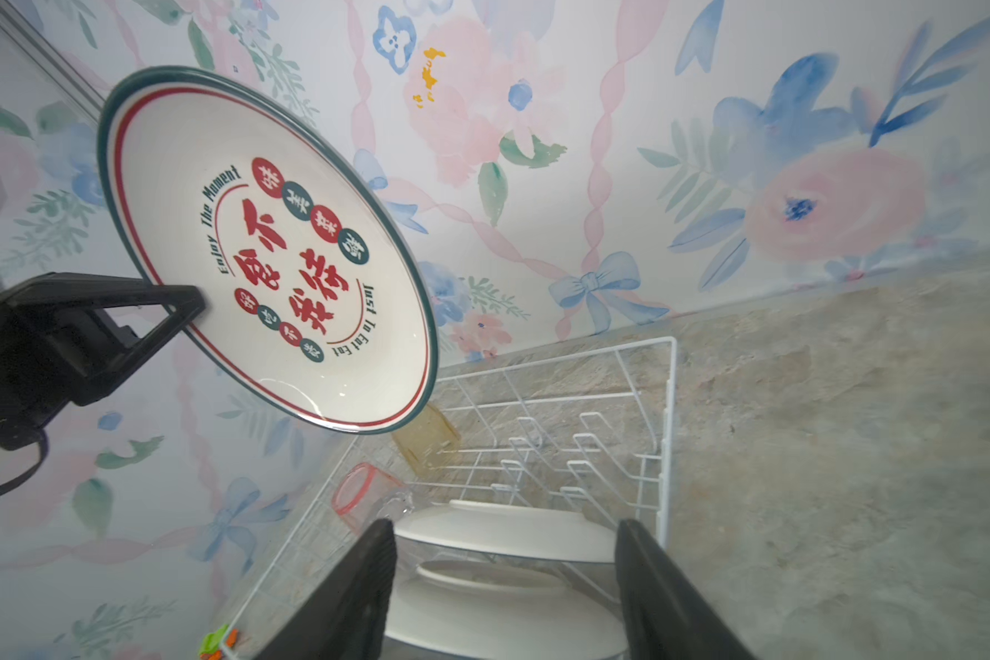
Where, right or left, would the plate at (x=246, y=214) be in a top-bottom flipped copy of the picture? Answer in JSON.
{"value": "left"}
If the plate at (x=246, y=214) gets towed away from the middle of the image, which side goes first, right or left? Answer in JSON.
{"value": "left"}
